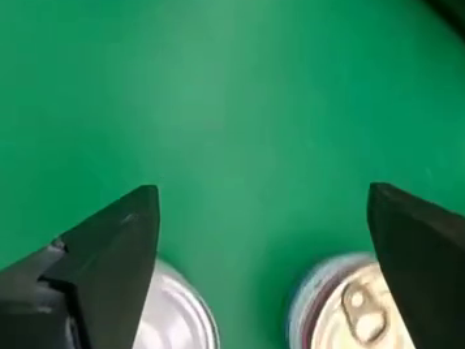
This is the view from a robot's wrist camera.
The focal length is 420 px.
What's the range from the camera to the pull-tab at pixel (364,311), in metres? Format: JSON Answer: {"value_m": 0.202}
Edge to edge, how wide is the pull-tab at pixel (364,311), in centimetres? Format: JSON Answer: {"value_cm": 1.9}
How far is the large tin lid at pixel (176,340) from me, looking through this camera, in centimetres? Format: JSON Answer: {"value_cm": 18.8}
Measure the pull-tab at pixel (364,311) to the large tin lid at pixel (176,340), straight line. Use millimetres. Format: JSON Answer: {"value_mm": 90}
